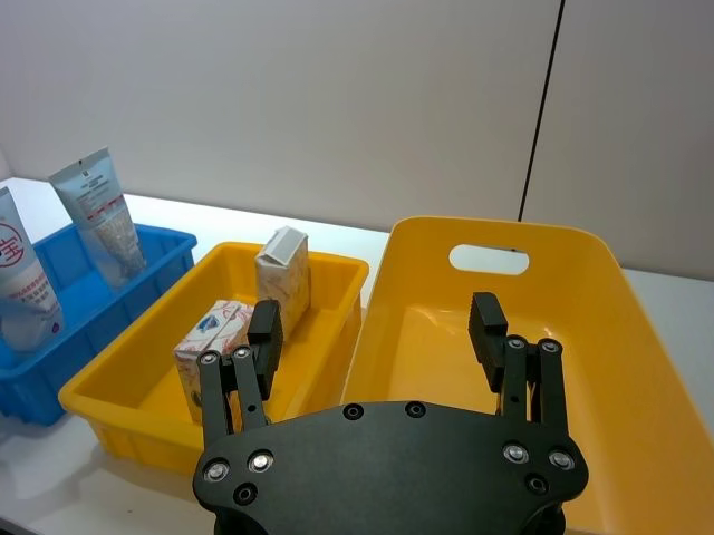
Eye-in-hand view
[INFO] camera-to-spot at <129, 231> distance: 19 in.
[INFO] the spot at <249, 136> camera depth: 26 in.
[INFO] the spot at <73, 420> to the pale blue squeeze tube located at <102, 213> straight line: 8 in.
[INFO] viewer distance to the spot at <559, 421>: 5 in.
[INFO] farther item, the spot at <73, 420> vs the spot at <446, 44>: The spot at <446, 44>.
